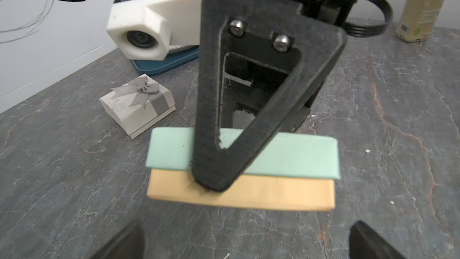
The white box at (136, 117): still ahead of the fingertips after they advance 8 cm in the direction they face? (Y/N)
Y

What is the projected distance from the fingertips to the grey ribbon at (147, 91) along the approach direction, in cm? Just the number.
23.4

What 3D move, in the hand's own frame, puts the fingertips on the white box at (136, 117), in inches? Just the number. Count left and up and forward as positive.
[5.9, -2.8, 7.8]

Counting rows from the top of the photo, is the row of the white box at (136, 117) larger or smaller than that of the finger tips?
smaller

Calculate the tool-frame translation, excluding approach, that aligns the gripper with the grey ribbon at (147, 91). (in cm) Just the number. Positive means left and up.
[14.4, -5.0]

